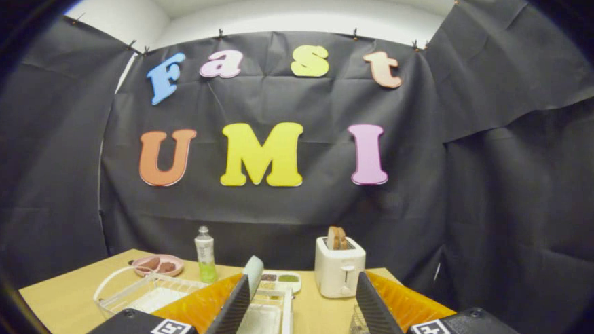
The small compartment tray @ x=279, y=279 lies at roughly six hundred twenty-five millimetres from the camera.
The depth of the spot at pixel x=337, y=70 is nine hundred thirty-nine millimetres.
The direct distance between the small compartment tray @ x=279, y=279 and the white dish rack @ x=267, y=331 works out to three hundred seventeen millimetres.
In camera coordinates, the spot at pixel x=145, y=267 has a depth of five hundred fifty-five millimetres.
